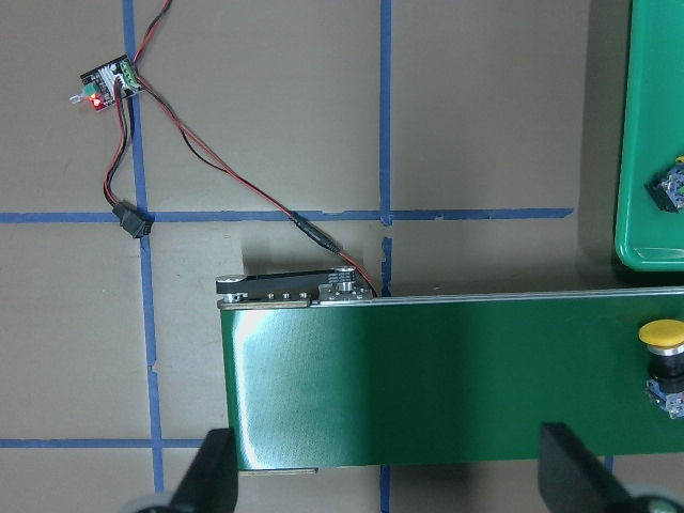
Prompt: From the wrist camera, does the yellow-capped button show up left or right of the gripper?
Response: Right

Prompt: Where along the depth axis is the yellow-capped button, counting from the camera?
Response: 42.0 centimeters

